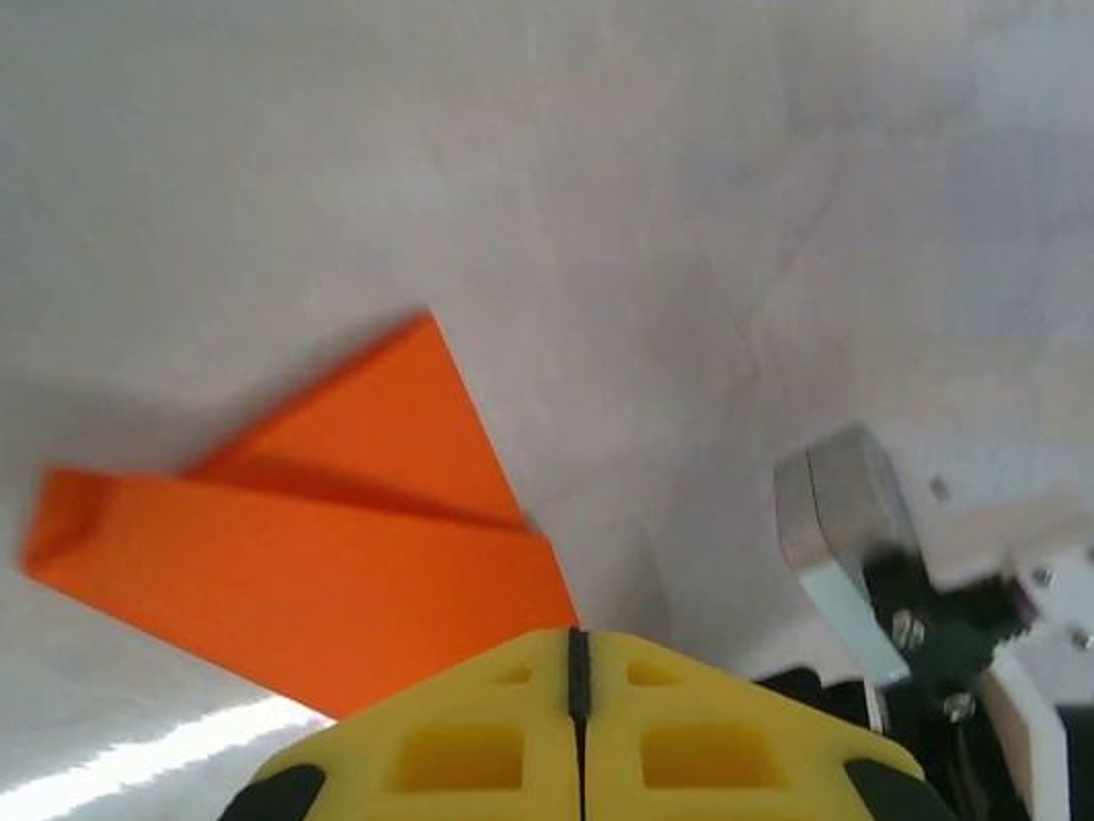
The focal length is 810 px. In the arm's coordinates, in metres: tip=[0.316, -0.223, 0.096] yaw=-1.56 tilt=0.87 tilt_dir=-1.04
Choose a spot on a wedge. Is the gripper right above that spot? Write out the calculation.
Wedge: pixel (319, 544)
Going straight down, the gripper lands at: (293, 557)
Gap right in the image ≈ 0.005 m
Gap up in the image ≈ 0.001 m
Image right, in the arm's axes = (cos(yaw), sin(yaw)) = (cos(-1.56), sin(-1.56)) = (0.011, -1.000)
Image up, in the arm's axes = (-sin(yaw), cos(yaw)) = (1.000, 0.011)
Move = gap right · image right + gap up · image up = 0.005 · (0.011, -1.000) + 0.001 · (1.000, 0.011) = (0.001, -0.005) m
New position = tip + move = (0.316, -0.223) + (0.001, -0.005) = (0.317, -0.228) m
Distance to move = √(0.001² + (-0.005)²) = 0.005 m
Lined up (within 0.02 m)? 0.005 < 0.02, so yes
